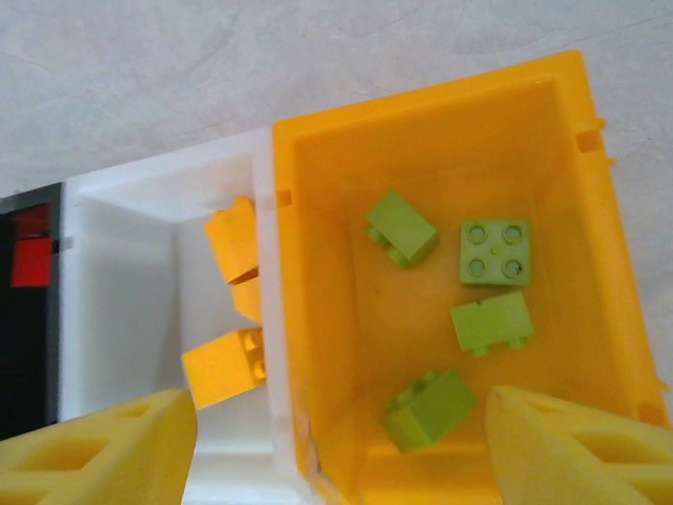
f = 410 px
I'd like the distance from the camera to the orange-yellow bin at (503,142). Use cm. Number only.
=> 18.3
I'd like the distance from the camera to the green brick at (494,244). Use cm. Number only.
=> 19.5
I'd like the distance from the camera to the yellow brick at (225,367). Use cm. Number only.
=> 22.0
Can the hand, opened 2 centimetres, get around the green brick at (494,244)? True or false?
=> False
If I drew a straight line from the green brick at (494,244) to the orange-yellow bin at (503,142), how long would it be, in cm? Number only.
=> 4.7
